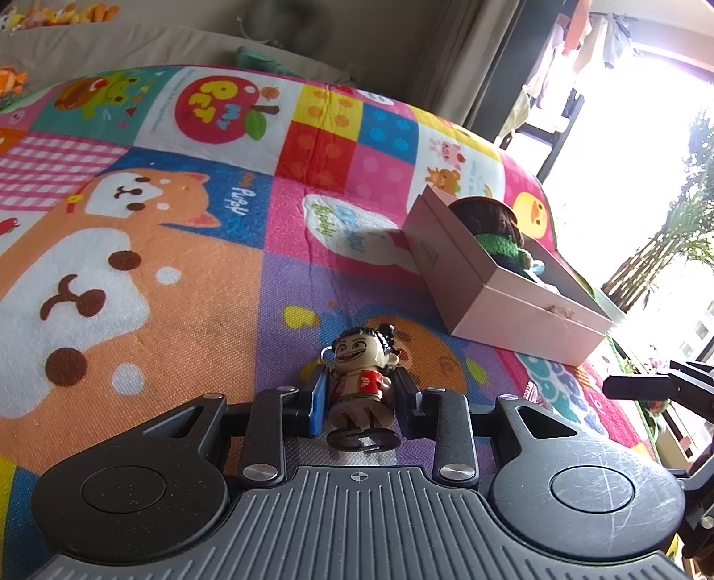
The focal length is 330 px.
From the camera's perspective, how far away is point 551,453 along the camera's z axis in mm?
62

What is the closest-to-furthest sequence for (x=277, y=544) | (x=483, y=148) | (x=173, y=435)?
1. (x=277, y=544)
2. (x=173, y=435)
3. (x=483, y=148)

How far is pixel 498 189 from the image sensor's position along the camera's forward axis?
563 millimetres

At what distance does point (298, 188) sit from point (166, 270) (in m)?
0.243

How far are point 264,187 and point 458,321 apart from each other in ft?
0.829

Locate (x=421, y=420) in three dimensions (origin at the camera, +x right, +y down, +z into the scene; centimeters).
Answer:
(2.0, 3.9, 9.8)

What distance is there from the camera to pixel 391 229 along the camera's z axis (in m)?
0.404

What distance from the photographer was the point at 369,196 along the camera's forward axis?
1.514 ft

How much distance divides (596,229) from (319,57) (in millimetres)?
2318

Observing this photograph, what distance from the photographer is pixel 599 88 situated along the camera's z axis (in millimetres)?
1499

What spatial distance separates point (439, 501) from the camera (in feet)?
0.175

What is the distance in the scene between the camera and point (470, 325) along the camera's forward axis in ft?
0.836

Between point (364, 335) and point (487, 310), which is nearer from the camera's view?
point (364, 335)

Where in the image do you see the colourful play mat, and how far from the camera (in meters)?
(179,250), 0.205 meters

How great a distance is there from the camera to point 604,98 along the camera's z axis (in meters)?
1.654

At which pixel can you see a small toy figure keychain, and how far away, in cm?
(360,379), 12.8 cm

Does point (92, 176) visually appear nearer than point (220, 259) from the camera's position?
No

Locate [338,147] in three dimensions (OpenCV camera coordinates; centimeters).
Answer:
(-2.8, -21.0, 44.0)

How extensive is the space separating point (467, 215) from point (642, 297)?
186.6 centimetres

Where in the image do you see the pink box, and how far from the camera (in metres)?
(504, 286), 0.237 metres
